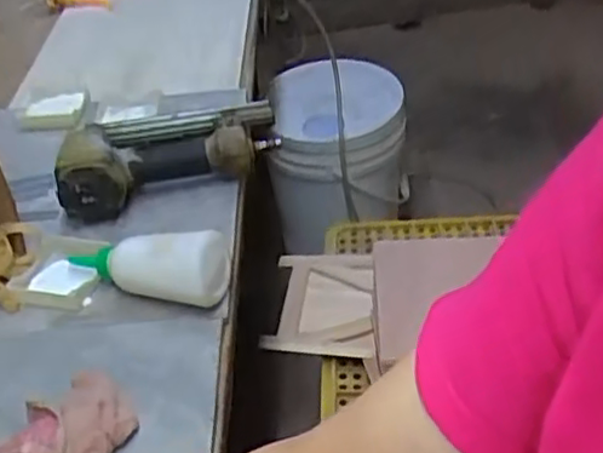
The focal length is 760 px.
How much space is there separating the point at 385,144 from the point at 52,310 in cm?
95.8

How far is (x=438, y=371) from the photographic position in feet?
0.86

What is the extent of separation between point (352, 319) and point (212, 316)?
51.1 centimetres

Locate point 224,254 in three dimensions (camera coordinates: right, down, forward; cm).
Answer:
(-6.8, 2.5, 67.4)

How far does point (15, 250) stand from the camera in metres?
0.73

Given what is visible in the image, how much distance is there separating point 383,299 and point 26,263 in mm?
349

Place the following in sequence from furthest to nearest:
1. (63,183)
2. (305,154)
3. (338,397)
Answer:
(305,154) → (338,397) → (63,183)

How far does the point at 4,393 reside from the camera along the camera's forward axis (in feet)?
2.02

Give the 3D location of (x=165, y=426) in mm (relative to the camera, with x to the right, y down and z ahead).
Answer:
(-104, 154, 582)

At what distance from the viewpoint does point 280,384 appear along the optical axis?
1335 mm

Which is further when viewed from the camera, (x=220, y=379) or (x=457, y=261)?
(x=457, y=261)

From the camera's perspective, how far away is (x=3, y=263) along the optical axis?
715 mm

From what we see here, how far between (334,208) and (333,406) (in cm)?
59.5

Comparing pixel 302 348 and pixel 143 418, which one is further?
pixel 302 348

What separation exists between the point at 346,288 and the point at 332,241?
0.361 feet

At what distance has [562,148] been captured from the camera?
231.8cm

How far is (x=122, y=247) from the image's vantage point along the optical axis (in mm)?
685

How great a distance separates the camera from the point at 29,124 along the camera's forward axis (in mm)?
935

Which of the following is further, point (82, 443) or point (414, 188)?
point (414, 188)

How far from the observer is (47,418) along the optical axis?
541mm

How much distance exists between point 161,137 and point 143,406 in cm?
35.9

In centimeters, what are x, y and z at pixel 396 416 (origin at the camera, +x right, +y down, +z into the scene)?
(3.6, 7.2, 28.5)

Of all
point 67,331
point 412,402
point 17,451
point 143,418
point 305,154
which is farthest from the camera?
point 305,154
